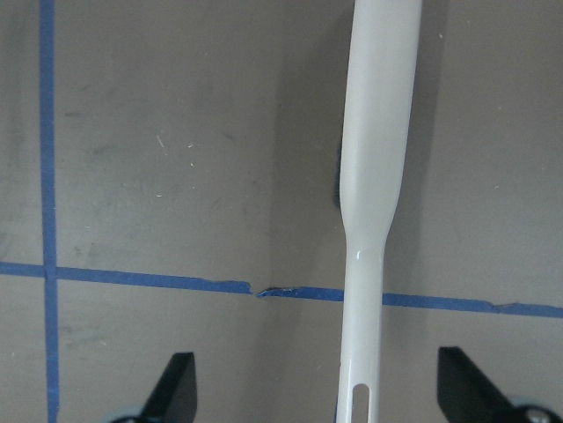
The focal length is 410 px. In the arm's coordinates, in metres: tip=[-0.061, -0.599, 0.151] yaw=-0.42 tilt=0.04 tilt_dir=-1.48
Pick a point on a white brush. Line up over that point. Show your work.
White brush: at (385, 25)
Going straight down, the gripper lands at: (296, 260)
Error right in the image ≈ 0.050 m
Error up in the image ≈ 0.150 m
Image right, in the arm's axes = (cos(yaw), sin(yaw)) = (cos(-0.42), sin(-0.42)) = (0.913, -0.408)
Image up, in the arm's axes = (-sin(yaw), cos(yaw)) = (0.408, 0.913)
Move = error right · image right + error up · image up = 0.050 · (0.913, -0.408) + 0.150 · (0.408, 0.913) = (0.107, 0.117) m
Goal = tip + move = (-0.061, -0.599) + (0.107, 0.117) = (0.046, -0.482) m
Length of the move = √(0.107² + 0.117²) = 0.159 m
Lined up before the move (within 0.02 m)? 0.159 ≥ 0.02, so no
